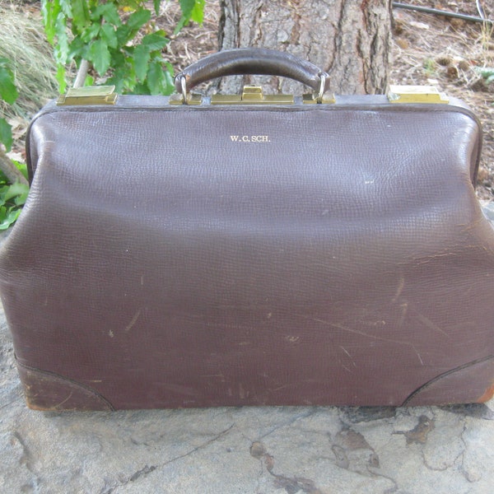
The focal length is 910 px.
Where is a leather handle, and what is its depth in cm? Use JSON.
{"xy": [252, 66], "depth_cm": 88.5}
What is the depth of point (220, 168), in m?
0.811
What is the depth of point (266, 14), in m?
1.064
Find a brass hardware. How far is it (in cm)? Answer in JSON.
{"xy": [252, 98], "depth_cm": 85.3}
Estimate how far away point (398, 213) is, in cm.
80.0
